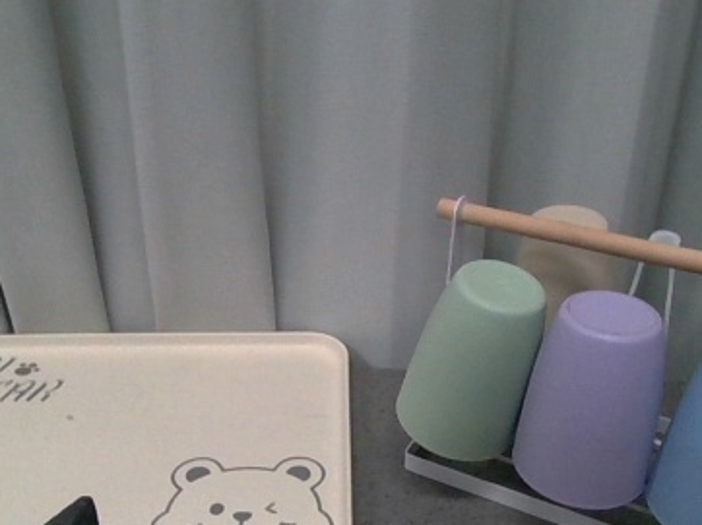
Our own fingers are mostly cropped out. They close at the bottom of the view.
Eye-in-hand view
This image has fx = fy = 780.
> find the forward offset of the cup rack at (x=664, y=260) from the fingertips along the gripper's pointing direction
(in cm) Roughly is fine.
~34 centimetres
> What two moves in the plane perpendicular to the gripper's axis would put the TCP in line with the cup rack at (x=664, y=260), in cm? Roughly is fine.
18 centimetres right; 11 centimetres down
